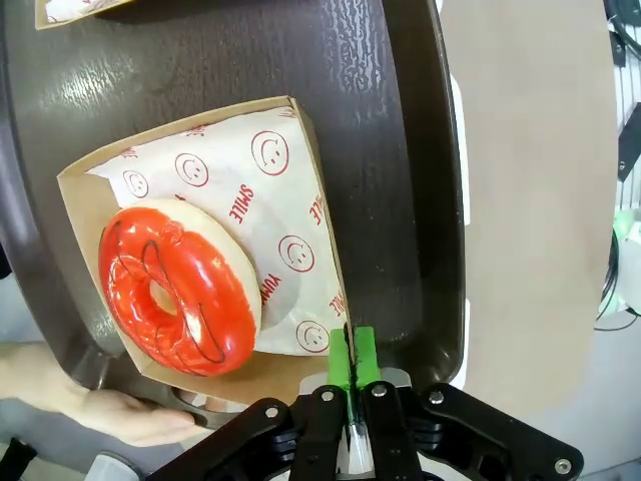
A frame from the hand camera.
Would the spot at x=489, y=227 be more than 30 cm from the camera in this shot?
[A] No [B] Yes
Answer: [B] Yes
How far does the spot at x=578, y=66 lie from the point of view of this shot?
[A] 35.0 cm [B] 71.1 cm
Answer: [A] 35.0 cm
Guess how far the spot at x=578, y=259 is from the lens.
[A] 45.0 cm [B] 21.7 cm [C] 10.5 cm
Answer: [A] 45.0 cm
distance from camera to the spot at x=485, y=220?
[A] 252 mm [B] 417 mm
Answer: [B] 417 mm
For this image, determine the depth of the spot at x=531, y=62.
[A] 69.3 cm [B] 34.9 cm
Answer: [B] 34.9 cm
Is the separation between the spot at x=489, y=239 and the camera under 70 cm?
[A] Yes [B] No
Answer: [A] Yes
